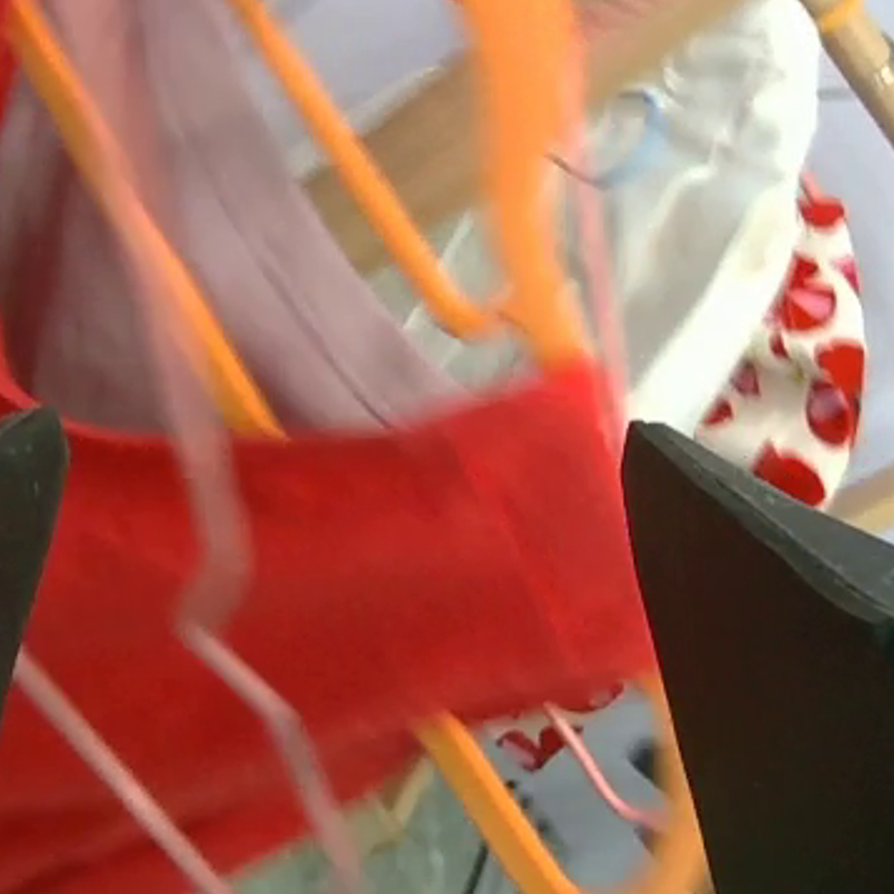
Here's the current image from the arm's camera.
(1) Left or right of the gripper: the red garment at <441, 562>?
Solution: Should be right.
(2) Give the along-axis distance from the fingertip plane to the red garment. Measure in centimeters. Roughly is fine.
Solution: Still 2 centimeters.
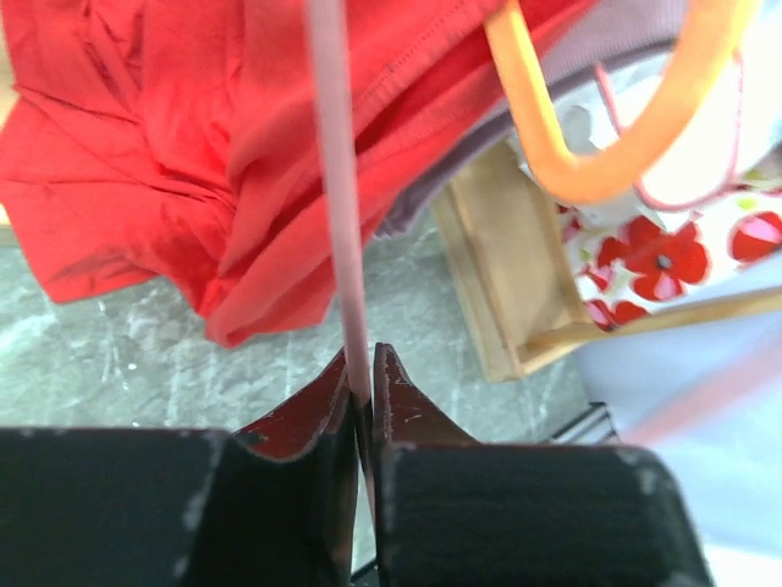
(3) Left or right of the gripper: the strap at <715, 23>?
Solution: Should be right.
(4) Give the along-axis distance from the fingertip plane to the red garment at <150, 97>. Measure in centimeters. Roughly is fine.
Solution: Still 31 centimeters.
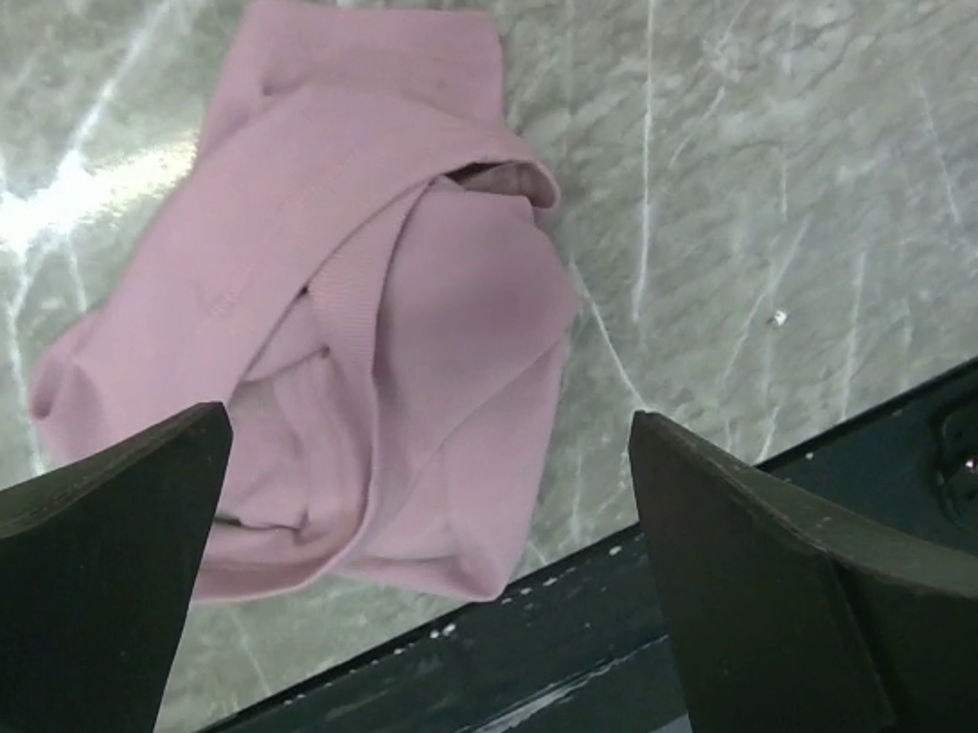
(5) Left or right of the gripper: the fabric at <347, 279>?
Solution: Should be left.
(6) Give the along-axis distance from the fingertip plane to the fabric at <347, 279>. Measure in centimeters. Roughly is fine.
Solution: Still 10 centimeters.
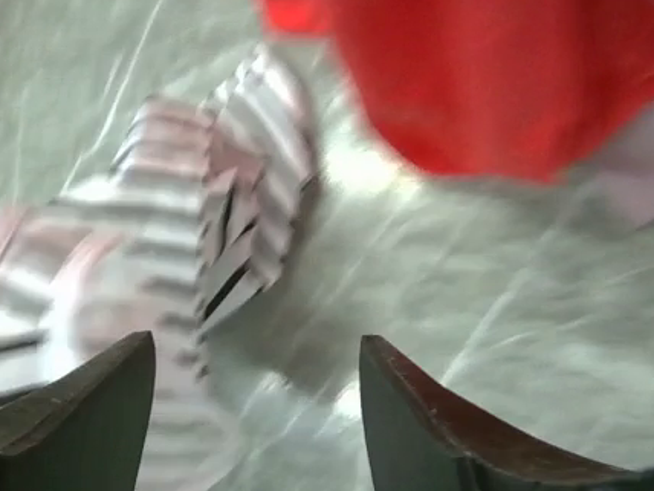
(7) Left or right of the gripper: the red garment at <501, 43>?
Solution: Should be right.
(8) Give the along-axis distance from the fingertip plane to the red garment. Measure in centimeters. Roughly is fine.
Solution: Still 7 centimeters.
